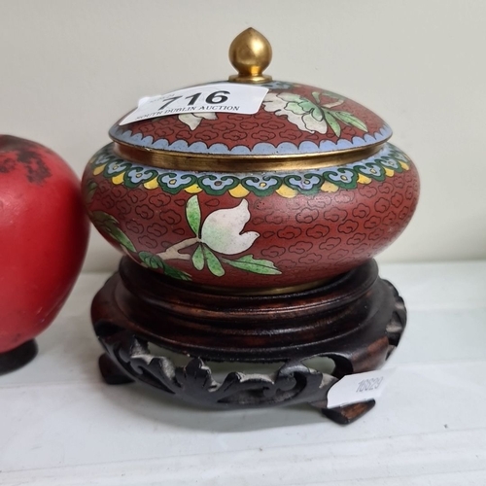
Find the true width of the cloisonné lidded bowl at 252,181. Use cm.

About 12.9 cm

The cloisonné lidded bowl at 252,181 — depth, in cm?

About 30.8 cm

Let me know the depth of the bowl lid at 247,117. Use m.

About 0.323 m

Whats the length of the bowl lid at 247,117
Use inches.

About 4.2 in

